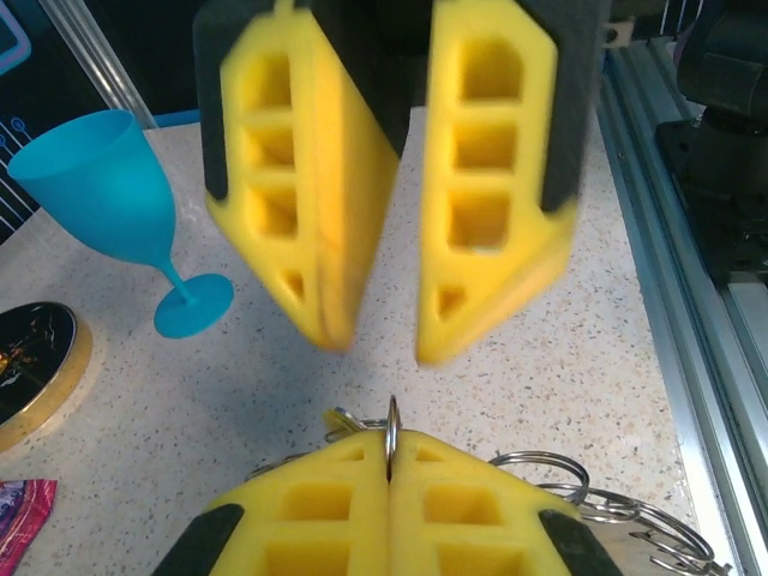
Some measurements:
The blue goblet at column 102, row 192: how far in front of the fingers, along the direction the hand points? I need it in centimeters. About 21.7 centimeters.
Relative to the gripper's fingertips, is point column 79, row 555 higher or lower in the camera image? Lower.
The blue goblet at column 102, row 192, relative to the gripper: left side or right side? Left.
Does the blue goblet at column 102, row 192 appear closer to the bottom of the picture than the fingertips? No.
